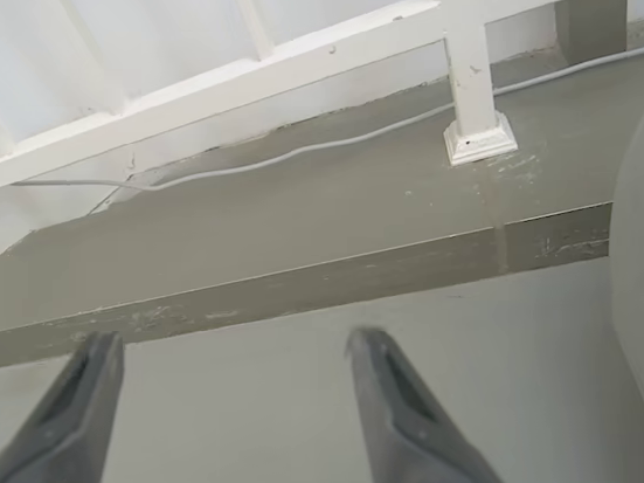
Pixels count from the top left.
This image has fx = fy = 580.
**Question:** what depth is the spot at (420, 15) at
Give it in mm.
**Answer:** 616

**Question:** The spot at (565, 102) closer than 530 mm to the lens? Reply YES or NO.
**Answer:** NO

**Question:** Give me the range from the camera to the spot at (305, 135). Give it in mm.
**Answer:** 875

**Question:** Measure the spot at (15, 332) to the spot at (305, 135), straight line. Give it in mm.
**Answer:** 515

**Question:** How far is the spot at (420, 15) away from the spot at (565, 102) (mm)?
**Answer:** 227

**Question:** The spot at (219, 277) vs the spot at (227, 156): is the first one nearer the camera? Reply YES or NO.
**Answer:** YES

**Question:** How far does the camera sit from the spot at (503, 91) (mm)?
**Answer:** 795

